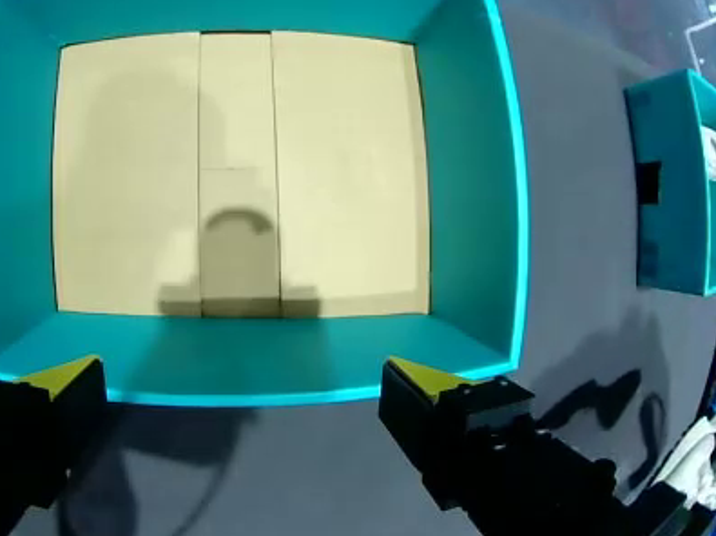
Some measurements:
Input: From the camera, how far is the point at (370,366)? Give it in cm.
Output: About 24.7 cm.
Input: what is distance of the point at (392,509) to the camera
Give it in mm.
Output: Roughly 411 mm.
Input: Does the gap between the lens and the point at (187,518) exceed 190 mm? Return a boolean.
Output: true
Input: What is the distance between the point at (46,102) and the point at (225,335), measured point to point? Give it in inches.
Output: About 10.5 in apart.
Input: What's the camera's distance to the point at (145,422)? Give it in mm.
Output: 317 mm.
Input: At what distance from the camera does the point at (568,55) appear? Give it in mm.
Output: Looks like 411 mm.
